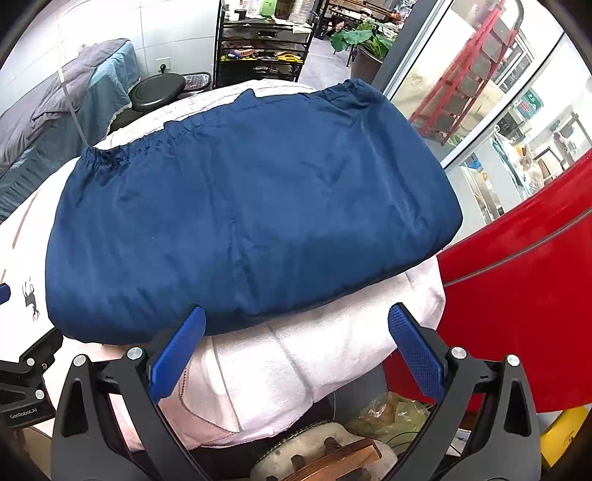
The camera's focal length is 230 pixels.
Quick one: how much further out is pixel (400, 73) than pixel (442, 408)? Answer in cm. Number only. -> 139.3
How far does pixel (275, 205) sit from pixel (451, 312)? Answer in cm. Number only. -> 74.5
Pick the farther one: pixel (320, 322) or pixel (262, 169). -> pixel (320, 322)
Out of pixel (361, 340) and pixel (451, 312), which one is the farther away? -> pixel (451, 312)
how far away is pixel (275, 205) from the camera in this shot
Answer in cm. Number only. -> 22.7
